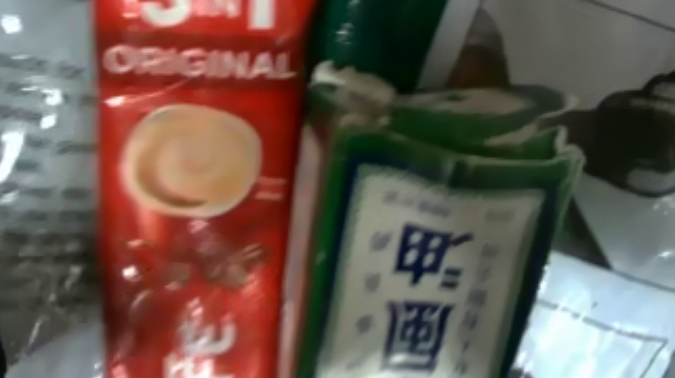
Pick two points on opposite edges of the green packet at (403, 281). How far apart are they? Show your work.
Real size ≈ 2.9 cm
Opposite edges: (309, 277), (535, 288)
Size in pixels = √((535 − 309)² + (288 − 277)²) = 226 px
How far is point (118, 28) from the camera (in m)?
0.090
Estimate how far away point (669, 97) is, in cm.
10.1
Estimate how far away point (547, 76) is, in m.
0.101
